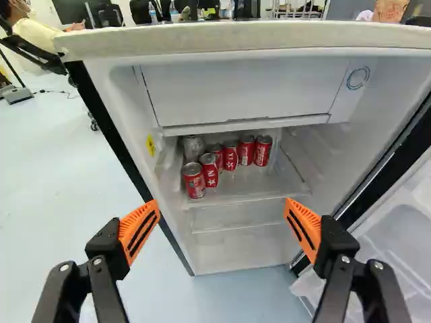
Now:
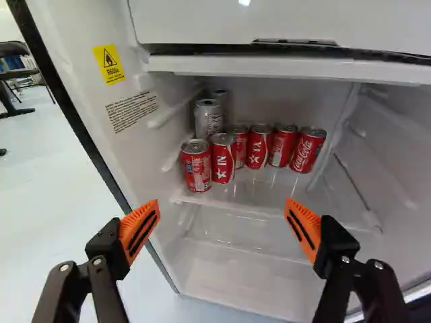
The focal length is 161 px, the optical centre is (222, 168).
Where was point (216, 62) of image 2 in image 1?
[207, 128]
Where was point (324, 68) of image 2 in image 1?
[264, 125]
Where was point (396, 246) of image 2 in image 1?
[318, 199]
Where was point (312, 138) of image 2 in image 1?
[264, 144]
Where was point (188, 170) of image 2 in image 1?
[191, 186]
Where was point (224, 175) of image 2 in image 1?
[214, 181]
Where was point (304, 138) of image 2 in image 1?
[260, 145]
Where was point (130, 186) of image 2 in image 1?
[167, 208]
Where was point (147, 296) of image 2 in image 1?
[169, 286]
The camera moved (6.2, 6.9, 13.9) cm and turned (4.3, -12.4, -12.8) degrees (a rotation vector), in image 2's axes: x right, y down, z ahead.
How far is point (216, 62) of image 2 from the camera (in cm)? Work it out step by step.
Match in image 1: (207, 128)
Lens distortion: small
Without the rotation = (207, 128) rotated by (-4.3, 12.4, 12.8) degrees = (250, 142)
Shift in y = 142 − 62 = 80 px
Pixels from centre = 142 − 168 = -26 px
Depth = (focal length × move down − pixels from centre × move ahead) ÷ shift = (161 × 6.9 − (-26) × 13.9) ÷ 80 = (1110.9 − (-361.4)) ÷ 80 = 1472.3 ÷ 80 = 18.4 cm
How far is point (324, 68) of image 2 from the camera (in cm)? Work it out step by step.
Match in image 1: (264, 125)
Lens distortion: small
Without the rotation = (264, 125) rotated by (-4.3, 12.4, 12.8) degrees = (311, 150)
Shift in y = 150 − 68 = 82 px
Pixels from centre = 150 − 168 = -18 px
Depth = (focal length × move down − pixels from centre × move ahead) ÷ shift = (161 × 6.9 − (-18) × 13.9) ÷ 82 = (1110.9 − (-250.2)) ÷ 82 = 1361.1 ÷ 82 = 16.6 cm
